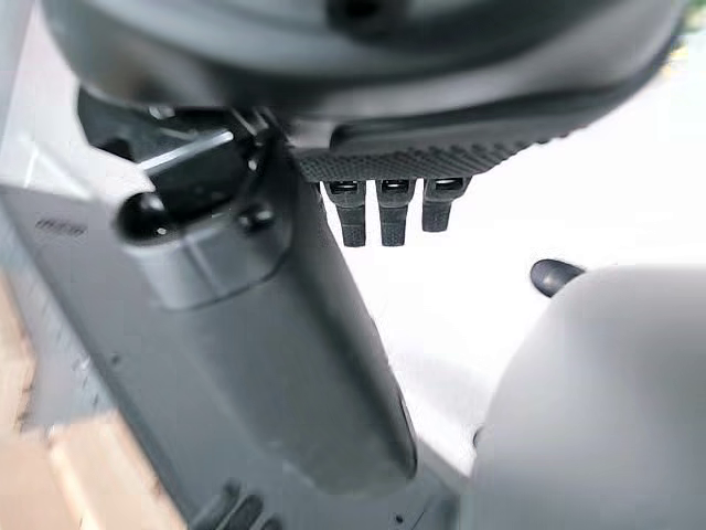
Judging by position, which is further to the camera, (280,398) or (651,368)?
(651,368)

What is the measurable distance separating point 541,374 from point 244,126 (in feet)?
0.454

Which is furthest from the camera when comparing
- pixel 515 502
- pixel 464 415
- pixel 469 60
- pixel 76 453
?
pixel 464 415

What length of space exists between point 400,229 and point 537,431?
107 millimetres

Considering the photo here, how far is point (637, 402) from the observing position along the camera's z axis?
0.109m

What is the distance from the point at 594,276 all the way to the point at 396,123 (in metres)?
0.170

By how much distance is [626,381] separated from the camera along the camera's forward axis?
0.116m

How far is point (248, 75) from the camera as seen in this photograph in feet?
0.141

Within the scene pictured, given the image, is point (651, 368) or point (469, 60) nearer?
point (469, 60)

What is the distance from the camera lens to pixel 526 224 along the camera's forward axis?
0.533 m

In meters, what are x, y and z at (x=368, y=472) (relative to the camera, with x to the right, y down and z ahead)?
(0.005, 0.050, 0.082)

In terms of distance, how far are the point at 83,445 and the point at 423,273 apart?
1.799 feet

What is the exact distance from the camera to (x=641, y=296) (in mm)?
149

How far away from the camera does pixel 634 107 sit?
0.455 metres

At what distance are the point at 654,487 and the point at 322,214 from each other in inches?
4.61

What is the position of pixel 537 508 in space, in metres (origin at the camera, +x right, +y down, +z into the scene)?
(0.056, 0.070, 0.098)

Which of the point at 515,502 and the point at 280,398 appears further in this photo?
the point at 515,502

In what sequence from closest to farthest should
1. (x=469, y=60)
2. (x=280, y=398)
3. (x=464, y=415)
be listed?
1. (x=469, y=60)
2. (x=280, y=398)
3. (x=464, y=415)

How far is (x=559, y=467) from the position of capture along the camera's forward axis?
0.337 ft

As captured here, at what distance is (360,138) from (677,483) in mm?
124

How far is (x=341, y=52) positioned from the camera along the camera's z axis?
0.136ft

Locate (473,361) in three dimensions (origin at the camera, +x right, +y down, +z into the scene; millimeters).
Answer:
(214, 151, 568)

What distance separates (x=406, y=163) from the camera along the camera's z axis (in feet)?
0.261
